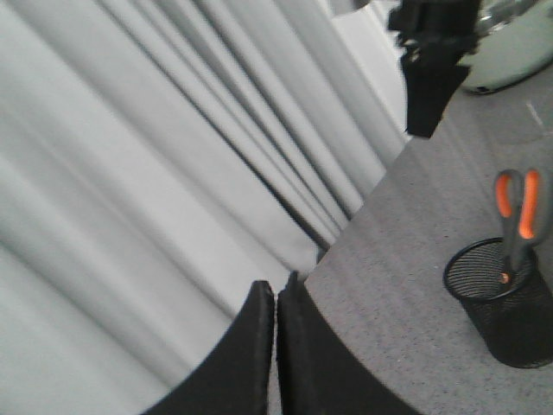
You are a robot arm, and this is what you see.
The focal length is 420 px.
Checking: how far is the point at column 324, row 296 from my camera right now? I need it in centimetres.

Roughly 73.1 centimetres from the viewpoint.

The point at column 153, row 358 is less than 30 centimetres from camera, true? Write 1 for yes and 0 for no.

0

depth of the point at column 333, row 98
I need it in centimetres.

The depth is 97.5 centimetres.

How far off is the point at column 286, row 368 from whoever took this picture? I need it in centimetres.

About 8.9 centimetres.

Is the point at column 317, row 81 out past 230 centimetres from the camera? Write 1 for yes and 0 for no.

0

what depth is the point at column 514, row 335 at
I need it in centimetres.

The point at column 514, row 335 sits about 42.3 centimetres away.

